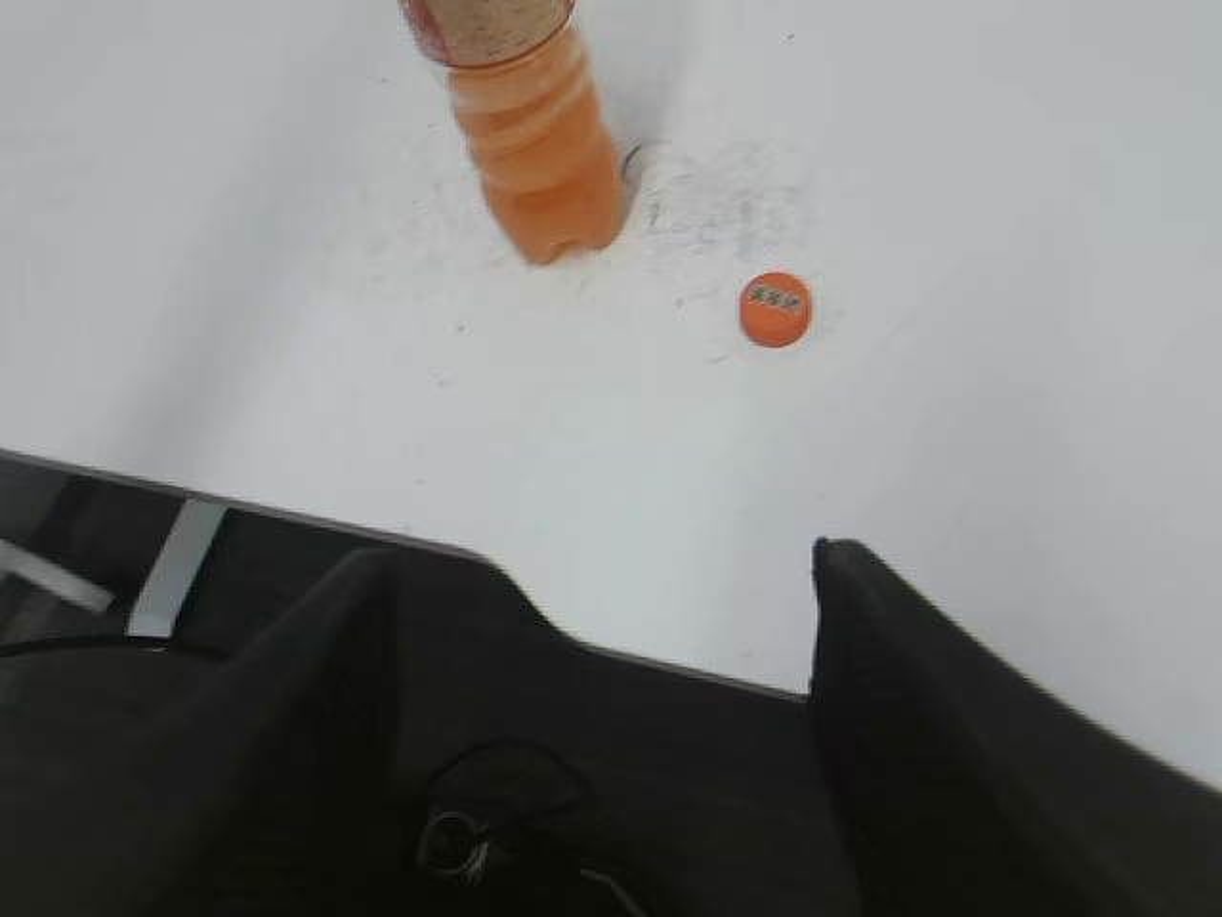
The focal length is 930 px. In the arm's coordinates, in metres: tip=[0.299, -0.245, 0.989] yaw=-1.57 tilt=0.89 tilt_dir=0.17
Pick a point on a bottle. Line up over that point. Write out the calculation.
Bottle: at (516, 58)
Going straight down, the gripper lands at: (778, 841)
Gap right in the picture ≈ -0.046 m
Gap up in the picture ≈ 0.212 m
Picture right, in the arm's axes = (cos(yaw), sin(yaw)) = (cos(-1.57), sin(-1.57)) = (0.001, -1.000)
Picture up, in the arm's axes = (-sin(yaw), cos(yaw)) = (1.000, 0.001)
Move = gap right × picture right + gap up × picture up = -0.046 × (0.001, -1.000) + 0.212 × (1.000, 0.001) = (0.212, 0.046) m
Goal = tip + move = (0.299, -0.245) + (0.212, 0.046) = (0.511, -0.199) m
Distance to move = √(0.212² + 0.046²) = 0.217 m
Already lined up (within 0.02 m)? 0.217 ≥ 0.02, so no
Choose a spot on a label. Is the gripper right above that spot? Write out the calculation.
Label: at (461, 33)
Going straight down, the gripper lands at: (778, 841)
Gap right in the picture ≈ -0.059 m
Gap up in the picture ≈ 0.209 m
Picture right, in the arm's axes = (cos(yaw), sin(yaw)) = (cos(-1.57), sin(-1.57)) = (0.001, -1.000)
Picture up, in the arm's axes = (-sin(yaw), cos(yaw)) = (1.000, 0.001)
Move = gap right × picture right + gap up × picture up = -0.059 × (0.001, -1.000) + 0.209 × (1.000, 0.001) = (0.209, 0.059) m
Goal = tip + move = (0.299, -0.245) + (0.209, 0.059) = (0.508, -0.186) m
Distance to move = √(0.209² + 0.059²) = 0.217 m
Lined up (within 0.02 m)? 0.217 ≥ 0.02, so no
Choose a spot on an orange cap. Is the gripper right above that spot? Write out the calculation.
Orange cap: at (778, 304)
Going straight down, the gripper lands at: (778, 841)
Gap right in the picture ≈ 0.033 m
Gap up in the picture ≈ 0.170 m
Picture right, in the arm's axes = (cos(yaw), sin(yaw)) = (cos(-1.57), sin(-1.57)) = (0.001, -1.000)
Picture up, in the arm's axes = (-sin(yaw), cos(yaw)) = (1.000, 0.001)
Move = gap right × picture right + gap up × picture up = 0.033 × (0.001, -1.000) + 0.170 × (1.000, 0.001) = (0.170, -0.033) m
Goal = tip + move = (0.299, -0.245) + (0.170, -0.033) = (0.469, -0.278) m
Distance to move = √(0.170² + (-0.033)²) = 0.173 m
Lined up (within 0.02 m)? 0.173 ≥ 0.02, so no
